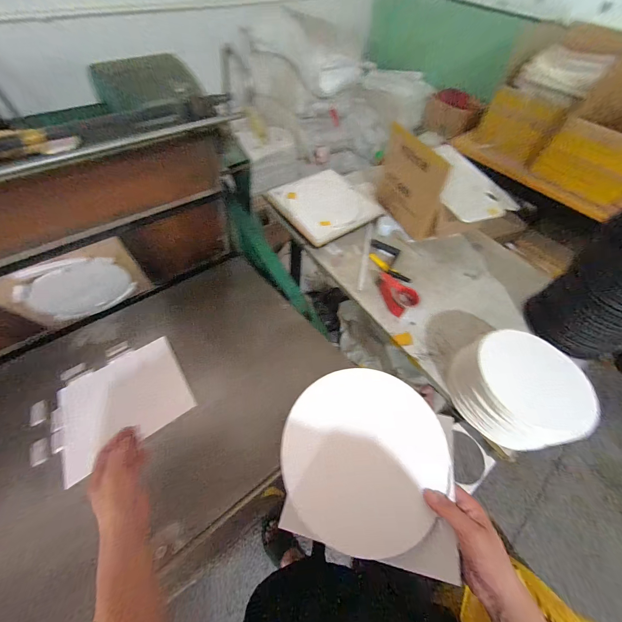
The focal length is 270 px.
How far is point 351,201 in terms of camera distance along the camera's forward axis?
1109 mm

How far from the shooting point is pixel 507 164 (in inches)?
66.66

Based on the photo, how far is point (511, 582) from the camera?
306mm

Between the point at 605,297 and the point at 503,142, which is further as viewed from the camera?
the point at 503,142

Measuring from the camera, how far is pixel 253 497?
493 mm

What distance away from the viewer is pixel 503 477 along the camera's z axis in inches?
51.07

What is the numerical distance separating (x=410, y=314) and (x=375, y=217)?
45.6 cm

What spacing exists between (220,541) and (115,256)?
30.99 inches

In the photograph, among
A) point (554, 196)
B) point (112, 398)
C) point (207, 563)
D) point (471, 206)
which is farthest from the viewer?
point (554, 196)

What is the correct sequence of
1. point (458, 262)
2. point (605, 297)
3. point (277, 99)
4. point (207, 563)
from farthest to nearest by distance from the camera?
point (277, 99), point (458, 262), point (605, 297), point (207, 563)

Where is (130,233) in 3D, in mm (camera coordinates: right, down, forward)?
(-539, -231, 793)

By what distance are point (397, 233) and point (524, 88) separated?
124.8 centimetres

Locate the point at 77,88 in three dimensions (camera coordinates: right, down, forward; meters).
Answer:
(-1.296, -1.237, 1.477)

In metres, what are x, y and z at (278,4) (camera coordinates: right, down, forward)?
(-0.183, -1.718, 1.491)

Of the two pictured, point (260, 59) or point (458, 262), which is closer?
point (458, 262)

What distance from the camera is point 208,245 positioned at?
986 mm

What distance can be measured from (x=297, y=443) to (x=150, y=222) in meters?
0.78

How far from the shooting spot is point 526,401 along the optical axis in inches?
27.14

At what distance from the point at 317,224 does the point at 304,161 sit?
41.00 inches

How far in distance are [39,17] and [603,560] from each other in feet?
11.97

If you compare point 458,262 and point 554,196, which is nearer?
point 458,262

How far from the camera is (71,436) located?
56.7cm

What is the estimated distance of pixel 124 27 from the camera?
5.008 ft
